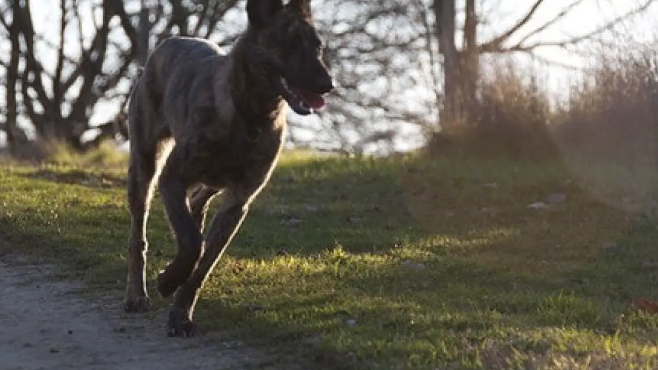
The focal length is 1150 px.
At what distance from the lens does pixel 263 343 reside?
230 inches

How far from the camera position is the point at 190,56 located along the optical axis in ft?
22.9

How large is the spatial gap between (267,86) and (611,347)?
2.16m

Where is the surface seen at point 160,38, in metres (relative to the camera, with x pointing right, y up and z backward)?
(-3.38, 2.93, -23.04)

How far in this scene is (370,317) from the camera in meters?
6.24

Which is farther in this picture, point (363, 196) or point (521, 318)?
point (363, 196)

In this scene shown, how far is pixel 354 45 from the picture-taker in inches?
886

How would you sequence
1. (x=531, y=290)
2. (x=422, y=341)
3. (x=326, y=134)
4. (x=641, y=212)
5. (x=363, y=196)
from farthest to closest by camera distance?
1. (x=326, y=134)
2. (x=363, y=196)
3. (x=641, y=212)
4. (x=531, y=290)
5. (x=422, y=341)

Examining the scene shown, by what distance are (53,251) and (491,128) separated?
8037mm

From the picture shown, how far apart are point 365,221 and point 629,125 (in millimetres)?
5012

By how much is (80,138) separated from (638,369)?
2044 centimetres

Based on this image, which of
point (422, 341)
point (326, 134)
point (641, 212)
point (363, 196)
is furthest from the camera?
point (326, 134)

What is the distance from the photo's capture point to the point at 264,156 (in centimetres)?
622

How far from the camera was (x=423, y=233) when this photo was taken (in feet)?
34.4

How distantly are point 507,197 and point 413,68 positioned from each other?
9.61 meters

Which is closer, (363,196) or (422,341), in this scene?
(422,341)

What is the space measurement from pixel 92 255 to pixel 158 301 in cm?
164

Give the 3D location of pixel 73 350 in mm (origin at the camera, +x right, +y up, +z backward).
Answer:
(-1301, -842, -5859)

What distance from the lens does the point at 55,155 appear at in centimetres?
2117

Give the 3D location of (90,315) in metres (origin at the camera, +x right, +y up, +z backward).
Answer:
(-1.41, -0.77, -6.79)

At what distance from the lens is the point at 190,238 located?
5994 millimetres

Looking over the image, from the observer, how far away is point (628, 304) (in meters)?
7.15

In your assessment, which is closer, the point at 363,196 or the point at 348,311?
the point at 348,311
